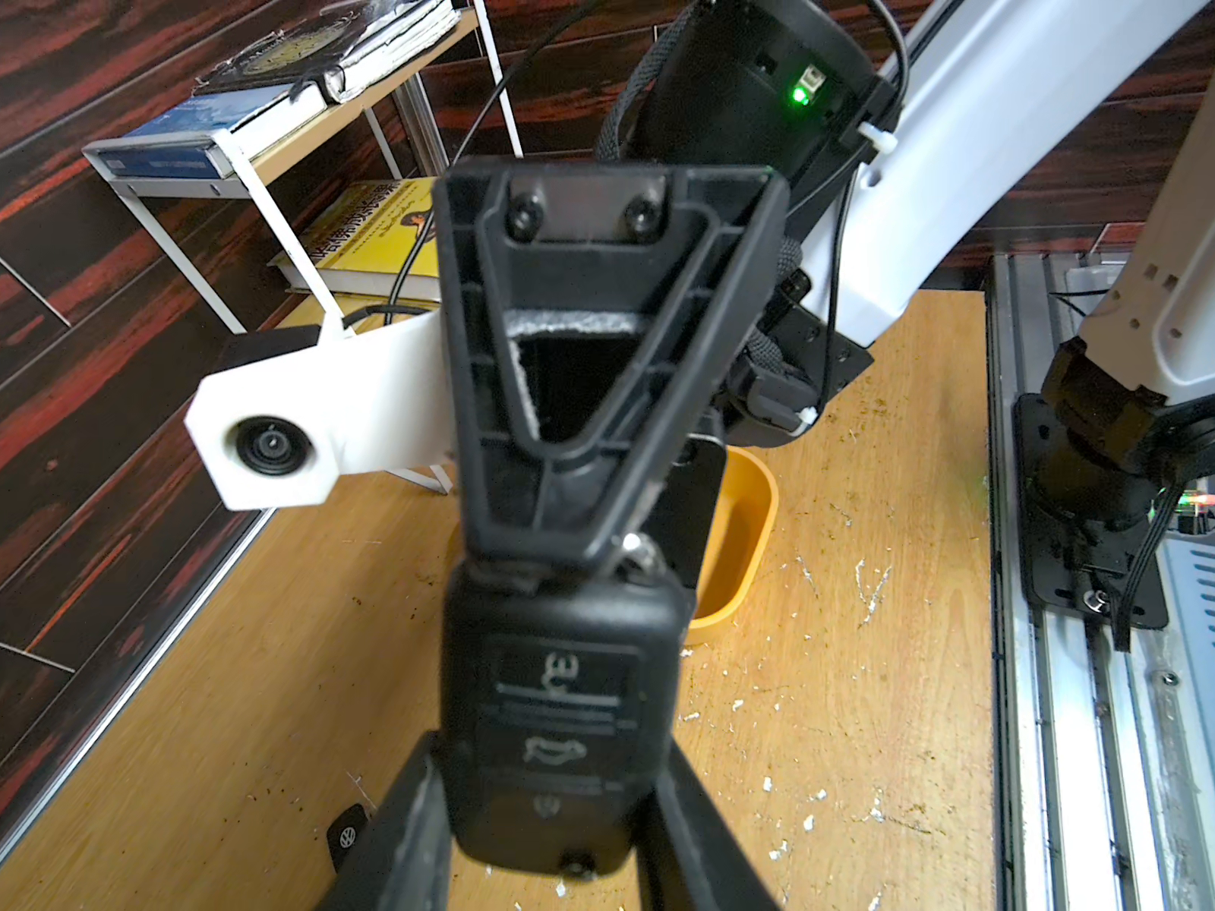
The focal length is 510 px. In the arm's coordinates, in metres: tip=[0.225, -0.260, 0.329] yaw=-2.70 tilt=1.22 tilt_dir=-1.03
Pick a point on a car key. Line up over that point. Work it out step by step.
Car key: at (555, 725)
Spot straight below the gripper: (534, 749)
Error right in the image ≈ 0.009 m
Error up in the image ≈ -0.004 m
Image right, in the arm's axes = (cos(yaw), sin(yaw)) = (cos(-2.70), sin(-2.70)) = (-0.904, -0.427)
Image up, in the arm's axes = (-sin(yaw), cos(yaw)) = (0.427, -0.904)
Move = error right × image right + error up × image up = 0.009 × (-0.904, -0.427) + (-0.004) × (0.427, -0.904) = (-0.010, 0.000) m
New position = tip + move = (0.225, -0.260) + (-0.010, 0.000) = (0.215, -0.260) m
Distance to move = √((-0.010)² + 0.000²) = 0.010 m
Lined up to begin with (within 0.02 m)? 0.010 < 0.02, so yes
